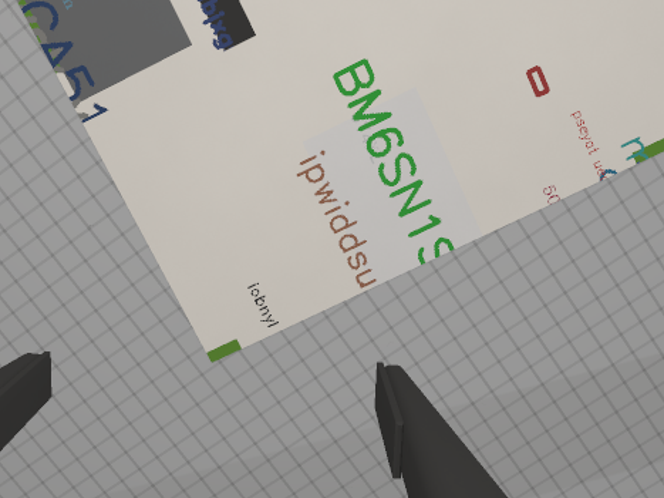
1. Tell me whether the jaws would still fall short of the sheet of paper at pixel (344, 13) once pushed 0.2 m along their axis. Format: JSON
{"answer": false}
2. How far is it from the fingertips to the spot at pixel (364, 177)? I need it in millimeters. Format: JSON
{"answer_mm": 91}
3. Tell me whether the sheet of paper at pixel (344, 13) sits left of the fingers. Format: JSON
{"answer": false}
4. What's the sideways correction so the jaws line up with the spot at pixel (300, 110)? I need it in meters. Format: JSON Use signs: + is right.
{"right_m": 0.022}
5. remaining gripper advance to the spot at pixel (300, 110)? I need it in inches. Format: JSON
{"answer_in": 2.5}
